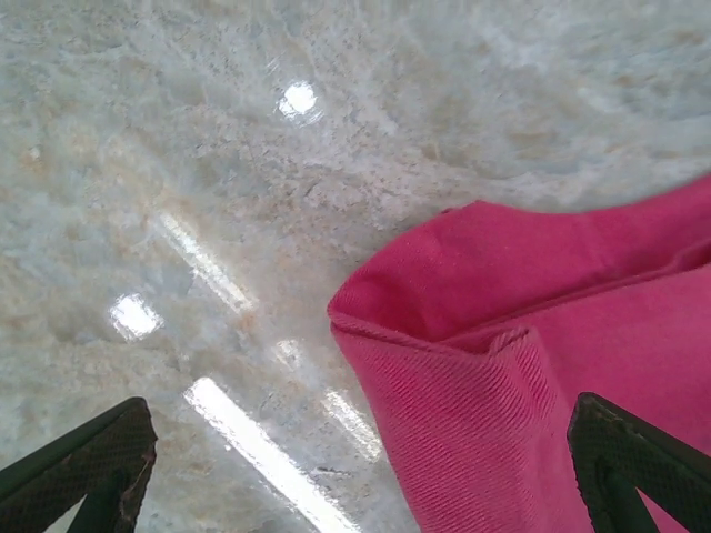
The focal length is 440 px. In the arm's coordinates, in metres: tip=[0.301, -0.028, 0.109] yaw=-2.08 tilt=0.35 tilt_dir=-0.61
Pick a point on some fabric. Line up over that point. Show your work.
Fabric: at (500, 311)
Spot straight below the gripper: (354, 334)
Error right in the image ≈ 0.068 m
Error up in the image ≈ 0.001 m
Image right, in the arm's axes = (cos(yaw), sin(yaw)) = (cos(-2.08), sin(-2.08)) = (-0.487, -0.873)
Image up, in the arm's axes = (-sin(yaw), cos(yaw)) = (0.873, -0.487)
Move = error right · image right + error up · image up = 0.068 · (-0.487, -0.873) + 0.001 · (0.873, -0.487) = (-0.032, -0.060) m
Goal = tip + move = (0.301, -0.028) + (-0.032, -0.060) = (0.269, -0.088) m
Distance to move = √((-0.032)² + (-0.060)²) = 0.068 m
Lined up to begin with (within 0.02 m)? 0.068 ≥ 0.02, so no
